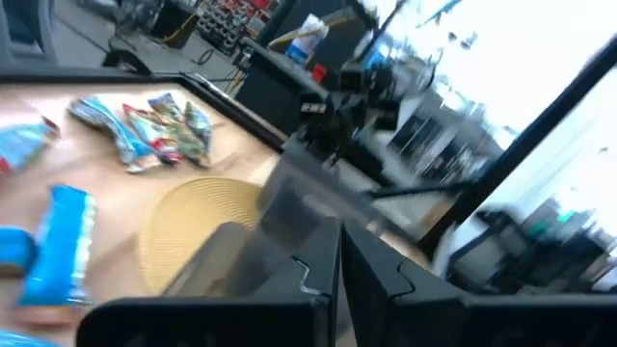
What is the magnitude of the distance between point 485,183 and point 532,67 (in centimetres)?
195.5

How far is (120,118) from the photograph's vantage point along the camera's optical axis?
13.30 inches

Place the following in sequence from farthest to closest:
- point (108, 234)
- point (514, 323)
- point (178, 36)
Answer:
point (178, 36), point (108, 234), point (514, 323)

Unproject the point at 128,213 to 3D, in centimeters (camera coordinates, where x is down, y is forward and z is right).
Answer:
(3.0, 25.4, -15.0)

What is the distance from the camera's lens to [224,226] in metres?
0.245

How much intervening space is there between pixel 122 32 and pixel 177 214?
2922 millimetres

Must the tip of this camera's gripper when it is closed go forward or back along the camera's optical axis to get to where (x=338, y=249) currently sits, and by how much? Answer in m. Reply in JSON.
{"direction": "back", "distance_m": 0.028}

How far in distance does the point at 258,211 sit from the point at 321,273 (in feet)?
1.006

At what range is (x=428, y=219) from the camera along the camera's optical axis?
2.530 ft

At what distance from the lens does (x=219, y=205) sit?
328 millimetres

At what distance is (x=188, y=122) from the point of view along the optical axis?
421 millimetres

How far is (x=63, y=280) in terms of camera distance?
0.595 feet

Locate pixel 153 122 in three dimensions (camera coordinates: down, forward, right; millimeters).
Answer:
(-64, 370, -188)

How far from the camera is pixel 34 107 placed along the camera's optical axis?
0.283 m

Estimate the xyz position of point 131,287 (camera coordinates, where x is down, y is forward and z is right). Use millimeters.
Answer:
(76, 210, -122)

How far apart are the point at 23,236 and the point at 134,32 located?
3.066 meters

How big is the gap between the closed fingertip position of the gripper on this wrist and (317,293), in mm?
52

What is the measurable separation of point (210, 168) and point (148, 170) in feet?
0.254

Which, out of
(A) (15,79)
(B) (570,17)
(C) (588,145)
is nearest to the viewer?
(A) (15,79)

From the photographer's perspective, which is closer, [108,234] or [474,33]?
[108,234]

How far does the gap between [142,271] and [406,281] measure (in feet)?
0.719

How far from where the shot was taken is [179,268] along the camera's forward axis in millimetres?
244

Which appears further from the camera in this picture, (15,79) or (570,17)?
(570,17)

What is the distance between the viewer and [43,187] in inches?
8.93

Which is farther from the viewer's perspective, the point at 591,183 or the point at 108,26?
the point at 108,26

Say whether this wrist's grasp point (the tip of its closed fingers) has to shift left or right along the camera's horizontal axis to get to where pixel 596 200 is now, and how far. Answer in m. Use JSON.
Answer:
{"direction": "right", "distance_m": 1.392}

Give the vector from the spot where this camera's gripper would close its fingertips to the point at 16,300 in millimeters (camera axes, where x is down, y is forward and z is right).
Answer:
(48, 58, -170)
